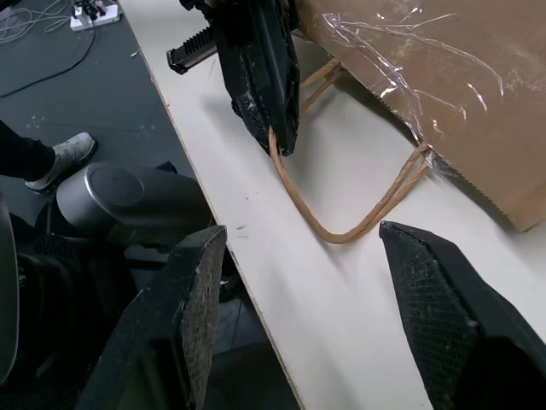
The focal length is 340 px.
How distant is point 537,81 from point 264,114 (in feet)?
0.376

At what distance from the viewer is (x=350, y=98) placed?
0.692 feet

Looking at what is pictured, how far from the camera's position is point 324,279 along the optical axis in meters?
0.170

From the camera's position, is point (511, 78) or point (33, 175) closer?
point (511, 78)

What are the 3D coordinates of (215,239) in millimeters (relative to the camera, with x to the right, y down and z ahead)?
(-14, 10, 90)

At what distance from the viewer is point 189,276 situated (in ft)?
0.232

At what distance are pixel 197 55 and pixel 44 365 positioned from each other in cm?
25.1

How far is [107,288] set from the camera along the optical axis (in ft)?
1.060

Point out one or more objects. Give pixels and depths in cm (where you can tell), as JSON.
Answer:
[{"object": "handle", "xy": [339, 239], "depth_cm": 16.9}, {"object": "bag", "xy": [461, 103]}]

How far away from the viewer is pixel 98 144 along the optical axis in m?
1.222

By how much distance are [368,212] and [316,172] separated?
1.53 inches

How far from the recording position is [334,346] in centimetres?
15.6

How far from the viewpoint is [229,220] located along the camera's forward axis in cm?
19.3

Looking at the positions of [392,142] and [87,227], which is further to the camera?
[87,227]

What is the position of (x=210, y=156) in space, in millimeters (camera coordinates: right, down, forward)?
(-38, -31, 218)

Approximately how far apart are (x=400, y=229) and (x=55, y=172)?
1290mm

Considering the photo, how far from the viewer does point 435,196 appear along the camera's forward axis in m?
0.173

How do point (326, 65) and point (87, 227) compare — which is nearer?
point (326, 65)
